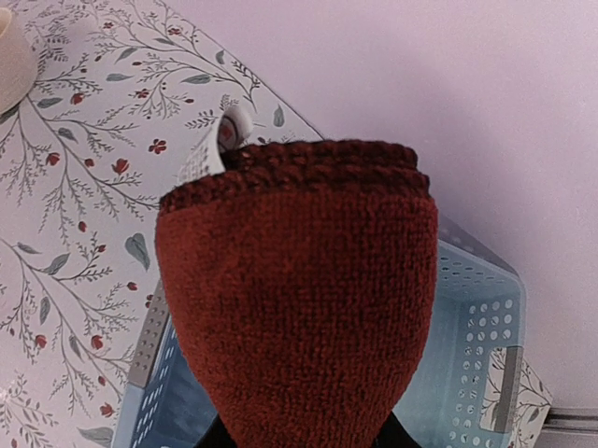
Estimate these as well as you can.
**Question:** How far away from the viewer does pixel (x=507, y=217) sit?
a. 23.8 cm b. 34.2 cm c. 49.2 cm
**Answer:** a.

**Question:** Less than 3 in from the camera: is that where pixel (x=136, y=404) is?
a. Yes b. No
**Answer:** b.

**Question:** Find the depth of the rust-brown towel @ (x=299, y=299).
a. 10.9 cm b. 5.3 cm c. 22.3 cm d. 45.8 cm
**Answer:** b.

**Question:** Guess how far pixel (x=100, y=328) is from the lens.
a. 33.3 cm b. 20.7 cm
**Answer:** b.

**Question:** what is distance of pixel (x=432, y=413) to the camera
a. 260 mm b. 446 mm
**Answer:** a.

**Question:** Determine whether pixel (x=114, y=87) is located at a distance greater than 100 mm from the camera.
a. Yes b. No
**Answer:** a.

